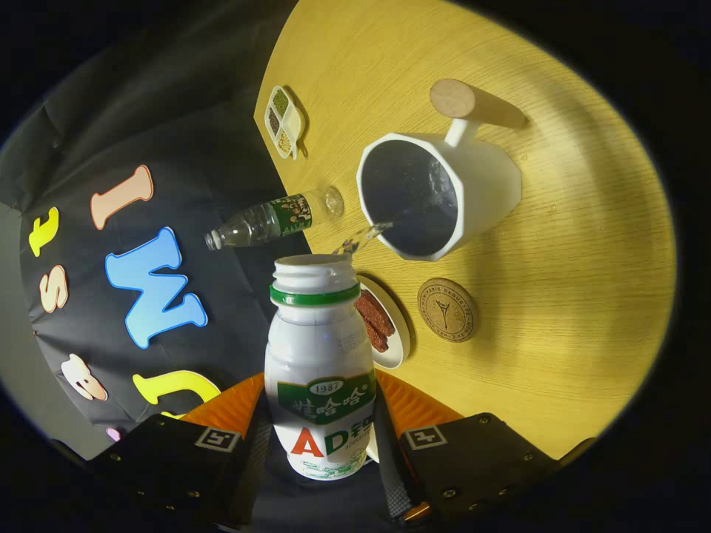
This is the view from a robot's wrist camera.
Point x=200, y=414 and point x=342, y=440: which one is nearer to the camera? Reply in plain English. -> In the comparison between point x=200, y=414 and point x=342, y=440, the closer to the camera is point x=200, y=414.
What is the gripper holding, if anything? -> A white bottle with a green label
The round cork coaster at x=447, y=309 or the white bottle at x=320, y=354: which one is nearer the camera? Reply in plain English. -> Looking at the round cork coaster at x=447, y=309 and the white bottle at x=320, y=354, what sits nearer the lens is the white bottle.
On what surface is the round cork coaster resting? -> The round cork coaster is resting on a yellowish, wood-grained tabletop.
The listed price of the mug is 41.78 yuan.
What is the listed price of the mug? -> The listed price of the mug is 41.78 yuan.
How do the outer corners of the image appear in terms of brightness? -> The outer corners of the image are dark, forming a heavy black vignette around the view.
